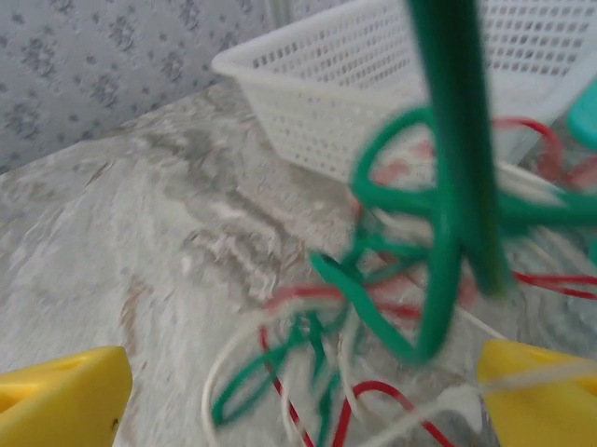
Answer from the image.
Measured point to point, the surface at (188, 20) and the surface at (75, 113) are 0.23 m apart.
The distance from the camera to the surface at (261, 30) is 0.69 m.
Of the pair the surface at (25, 291) and the surface at (75, 113), the one farther out is the surface at (75, 113).
The distance between the lens and the surface at (576, 390) is 0.06 m.
The surface at (73, 250) has a depth from the camera of 0.30 m.
Seen from the camera, the surface at (188, 20) lies at a depth of 0.59 m.
Seen from the camera, the surface at (381, 380) lies at a depth of 0.19 m.
